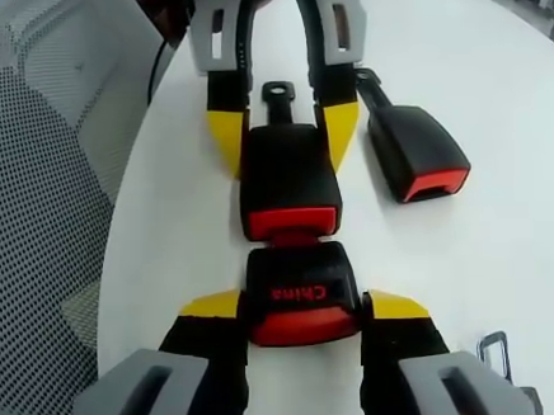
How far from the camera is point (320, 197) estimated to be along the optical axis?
133 mm

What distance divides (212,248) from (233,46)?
4.41 inches

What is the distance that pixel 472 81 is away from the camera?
23.4 cm

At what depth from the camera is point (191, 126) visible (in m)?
0.211

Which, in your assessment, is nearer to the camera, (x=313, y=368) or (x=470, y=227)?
(x=313, y=368)

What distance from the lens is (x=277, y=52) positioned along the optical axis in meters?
0.270

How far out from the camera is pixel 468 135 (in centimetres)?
19.2

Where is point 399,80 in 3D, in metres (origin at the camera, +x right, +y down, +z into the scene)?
(0.125, -0.128, 0.232)

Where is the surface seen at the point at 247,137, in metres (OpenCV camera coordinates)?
(-0.018, -0.042, 0.160)

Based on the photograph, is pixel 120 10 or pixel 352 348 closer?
pixel 352 348

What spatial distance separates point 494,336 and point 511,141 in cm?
19.7

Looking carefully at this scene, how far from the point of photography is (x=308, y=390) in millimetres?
109

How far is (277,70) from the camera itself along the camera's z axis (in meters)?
0.249

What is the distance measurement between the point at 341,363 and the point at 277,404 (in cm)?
3.8

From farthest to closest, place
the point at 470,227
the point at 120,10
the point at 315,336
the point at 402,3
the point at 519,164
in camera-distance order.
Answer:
the point at 402,3 → the point at 120,10 → the point at 519,164 → the point at 470,227 → the point at 315,336

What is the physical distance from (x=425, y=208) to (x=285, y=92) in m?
0.147

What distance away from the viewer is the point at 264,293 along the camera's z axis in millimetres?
114

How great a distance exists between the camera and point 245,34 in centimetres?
12.2

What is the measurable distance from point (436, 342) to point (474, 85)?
0.307 meters

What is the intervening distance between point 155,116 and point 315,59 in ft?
0.530

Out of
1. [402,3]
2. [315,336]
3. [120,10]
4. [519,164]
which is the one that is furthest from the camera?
[402,3]

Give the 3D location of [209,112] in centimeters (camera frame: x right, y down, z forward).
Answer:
(-3.9, -5.3, 14.2)

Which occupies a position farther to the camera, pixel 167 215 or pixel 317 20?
pixel 167 215
